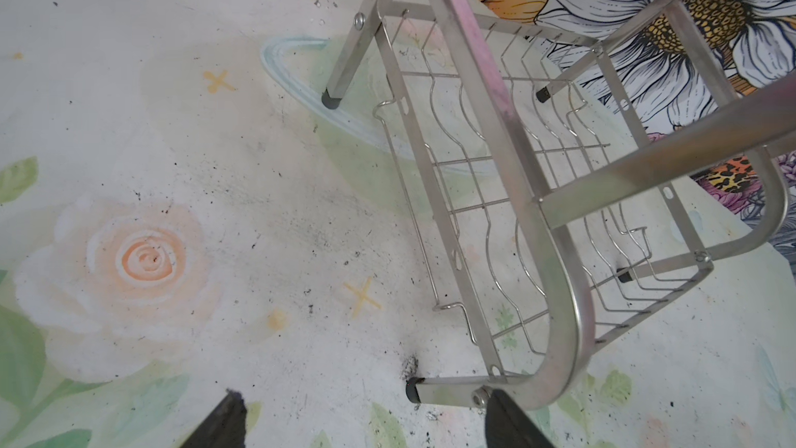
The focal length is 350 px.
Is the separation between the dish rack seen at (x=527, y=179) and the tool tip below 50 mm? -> no
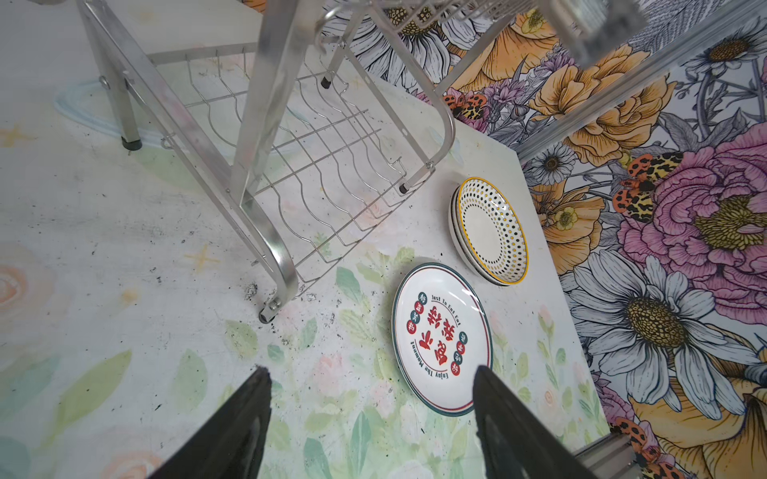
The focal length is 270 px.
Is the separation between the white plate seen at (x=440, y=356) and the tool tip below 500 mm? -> yes
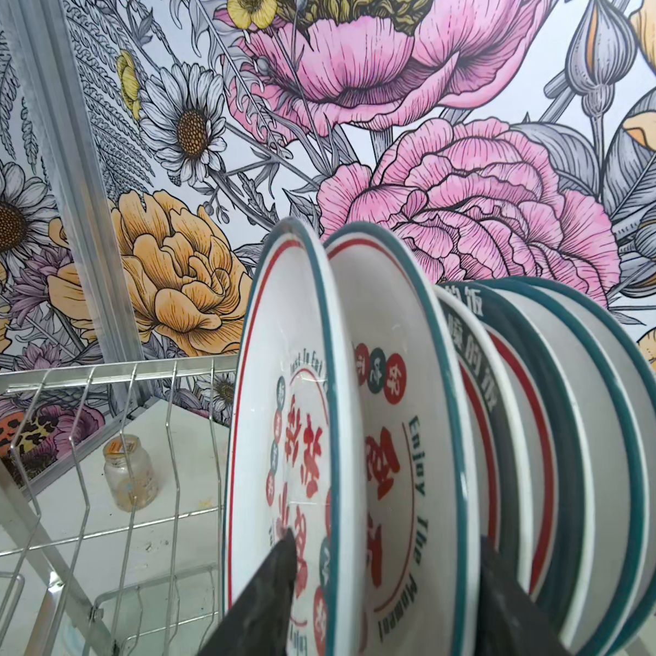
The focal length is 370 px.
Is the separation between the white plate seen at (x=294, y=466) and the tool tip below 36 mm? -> no
